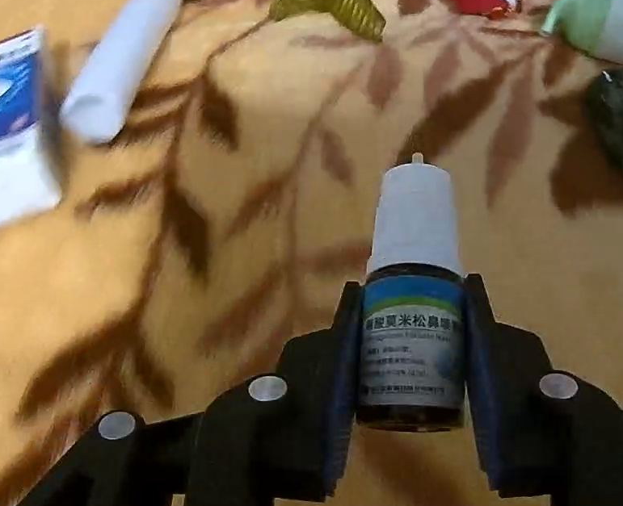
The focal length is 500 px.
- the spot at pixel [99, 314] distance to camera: 17.1 cm
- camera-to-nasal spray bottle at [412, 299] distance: 10.4 cm
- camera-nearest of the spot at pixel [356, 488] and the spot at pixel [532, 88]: the spot at pixel [356, 488]
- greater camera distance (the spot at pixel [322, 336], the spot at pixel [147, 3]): the spot at pixel [147, 3]
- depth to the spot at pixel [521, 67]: 23.9 cm
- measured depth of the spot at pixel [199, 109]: 22.2 cm
